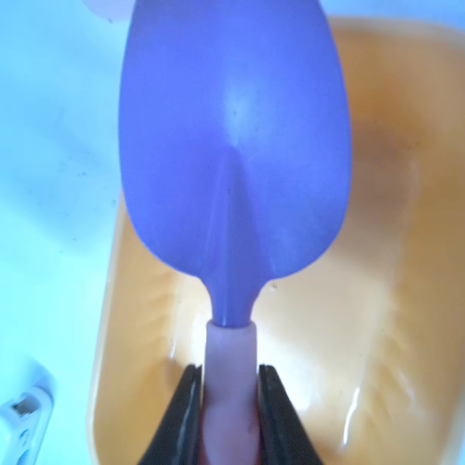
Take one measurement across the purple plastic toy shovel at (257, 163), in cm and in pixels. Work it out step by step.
True span ≈ 7.4 cm
Opposite edges: (120, 163), (349, 163)
Span in the image = 349 - 120 = 229 px
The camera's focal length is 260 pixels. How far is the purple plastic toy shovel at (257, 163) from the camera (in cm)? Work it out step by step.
Depth = focal length · true span / span in the image = 260 · 7.4 / 229 = 8.4 cm
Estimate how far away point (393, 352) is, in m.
0.15
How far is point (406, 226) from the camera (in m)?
0.15
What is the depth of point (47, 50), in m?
0.22
